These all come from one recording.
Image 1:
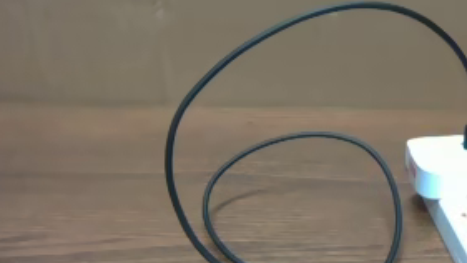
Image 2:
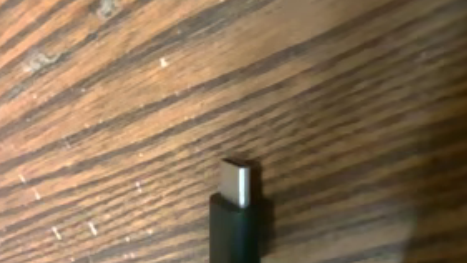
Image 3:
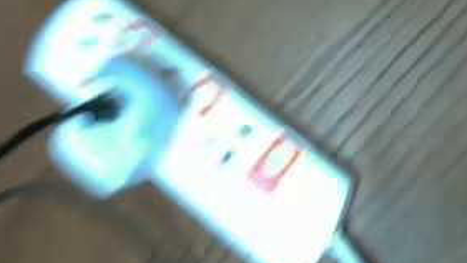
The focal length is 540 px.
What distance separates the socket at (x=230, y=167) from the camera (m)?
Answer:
0.298 metres
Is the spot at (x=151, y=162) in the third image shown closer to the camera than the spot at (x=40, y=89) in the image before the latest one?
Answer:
nope
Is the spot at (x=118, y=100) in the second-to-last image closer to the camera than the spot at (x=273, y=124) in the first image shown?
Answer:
yep
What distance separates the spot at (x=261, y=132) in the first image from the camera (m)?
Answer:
0.574 metres
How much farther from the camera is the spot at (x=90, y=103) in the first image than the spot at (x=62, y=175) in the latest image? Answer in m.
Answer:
0.302 metres
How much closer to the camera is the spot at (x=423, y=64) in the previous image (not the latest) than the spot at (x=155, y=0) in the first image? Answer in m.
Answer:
0.527 metres
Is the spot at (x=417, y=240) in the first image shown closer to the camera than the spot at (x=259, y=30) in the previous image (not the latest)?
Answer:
nope
